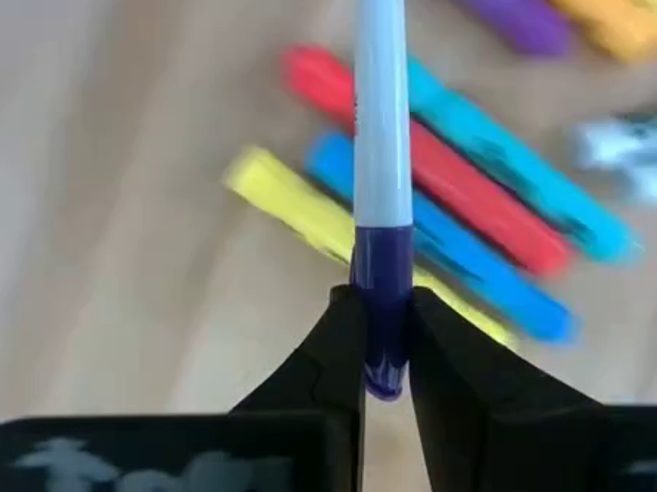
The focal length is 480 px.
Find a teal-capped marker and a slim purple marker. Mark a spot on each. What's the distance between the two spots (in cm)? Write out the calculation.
Teal-capped marker: pixel (454, 117), depth ≈ 17.1 cm
Slim purple marker: pixel (382, 264), depth ≈ 9.6 cm
Difference across the image ≈ 5.7 cm
Depth difference = 17.1 - 9.6 = 7.5 cm
Total distance = √(difference across the image² + depth difference²) = √(5.7² + 7.5²) = 9.4 cm
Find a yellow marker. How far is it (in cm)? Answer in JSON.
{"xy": [264, 181], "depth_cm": 16.3}
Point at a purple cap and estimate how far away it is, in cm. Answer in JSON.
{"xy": [532, 24], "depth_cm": 17.4}
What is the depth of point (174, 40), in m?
0.171
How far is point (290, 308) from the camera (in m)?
0.181
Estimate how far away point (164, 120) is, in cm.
17.2
